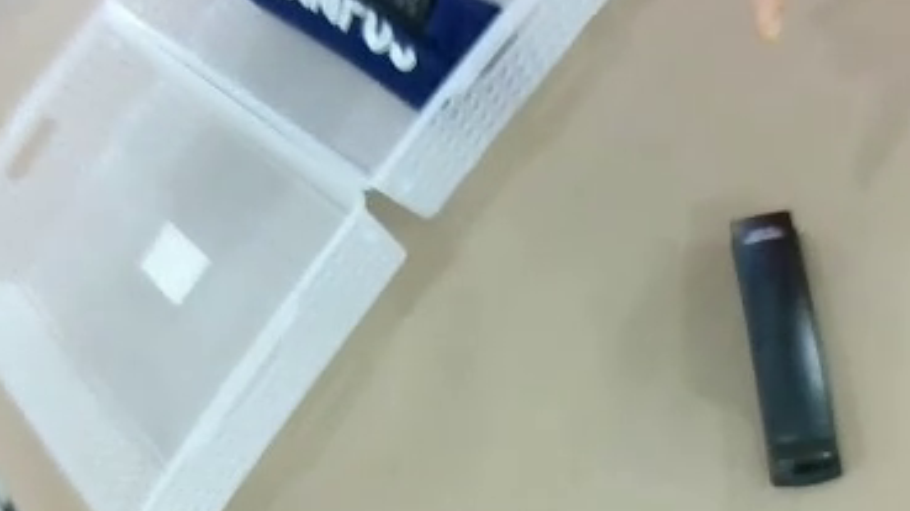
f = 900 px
Based on the photo, the length of the black stapler near (787,349) is estimated at 0.122m.
The breadth of the black stapler near (787,349) is about 0.031m.
